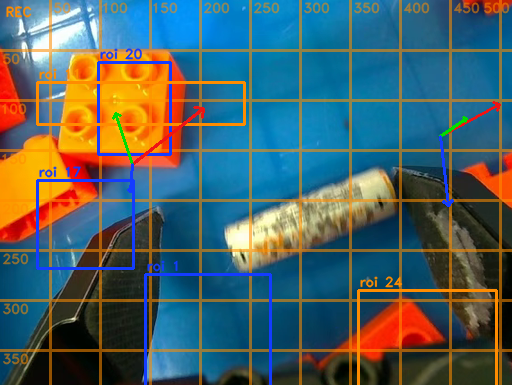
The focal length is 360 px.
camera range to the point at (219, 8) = 121 millimeters.
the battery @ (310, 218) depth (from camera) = 96 millimeters.
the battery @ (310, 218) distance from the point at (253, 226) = 16 millimeters.
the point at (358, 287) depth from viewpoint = 103 millimeters.
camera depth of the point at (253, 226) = 98 millimeters.
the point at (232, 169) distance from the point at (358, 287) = 51 millimeters.
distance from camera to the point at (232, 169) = 111 millimeters.
